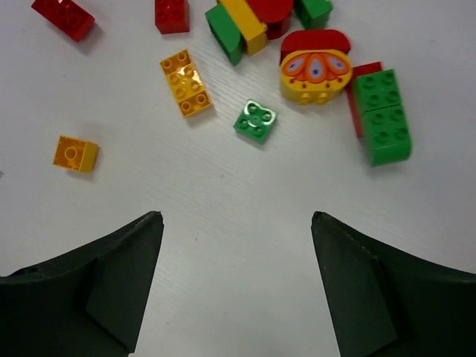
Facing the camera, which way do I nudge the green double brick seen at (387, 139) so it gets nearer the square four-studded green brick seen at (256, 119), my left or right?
right

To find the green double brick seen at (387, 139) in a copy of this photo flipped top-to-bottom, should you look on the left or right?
right

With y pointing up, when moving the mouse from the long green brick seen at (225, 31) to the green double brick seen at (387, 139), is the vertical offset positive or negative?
negative

